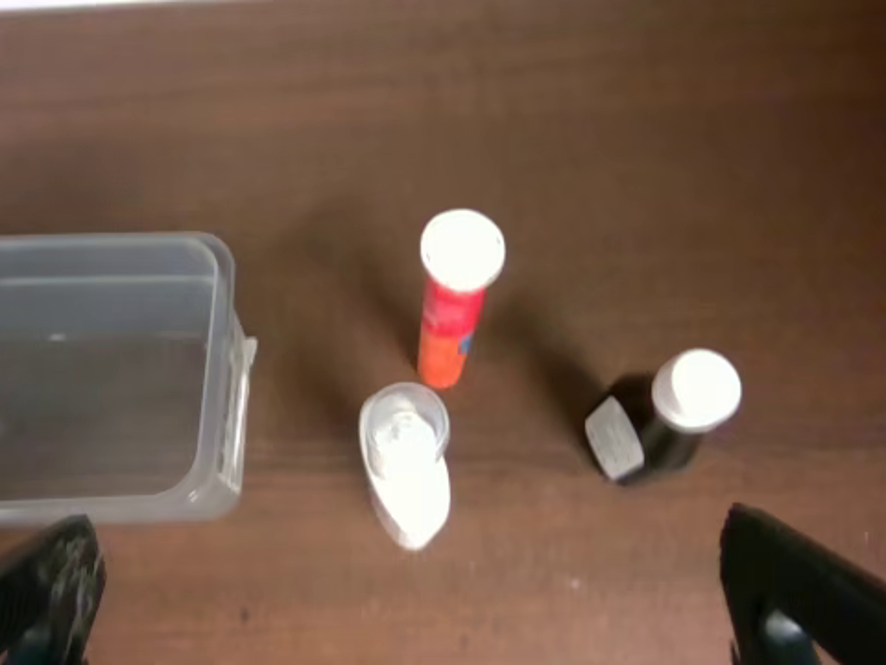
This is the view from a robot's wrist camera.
Q1. The container at [28, 362] gets reached by a sideways scan starting at the image centre if the scan goes which way, right or left?
A1. left

Q2. From the camera's view, if the gripper moved a little leftward, would the space between it and the dark bottle at [663, 407] get smaller or larger?
A2. larger

